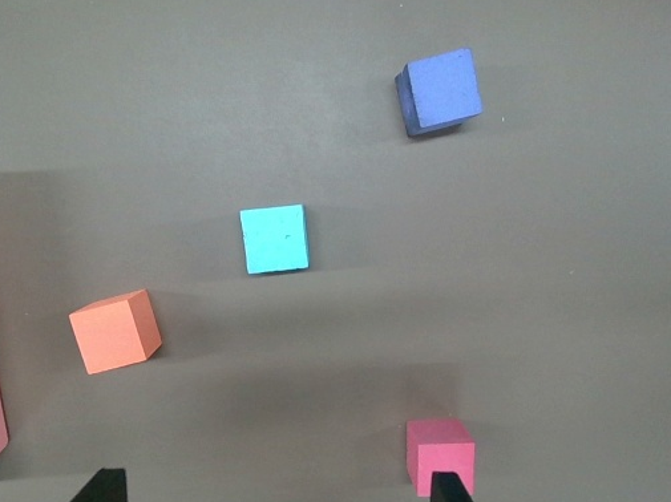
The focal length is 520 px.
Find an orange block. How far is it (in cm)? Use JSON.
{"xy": [116, 330], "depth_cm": 49.1}
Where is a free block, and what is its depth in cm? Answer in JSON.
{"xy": [440, 445], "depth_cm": 52.2}
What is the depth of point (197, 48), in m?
0.507
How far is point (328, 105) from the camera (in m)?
0.519
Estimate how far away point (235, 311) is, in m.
0.553
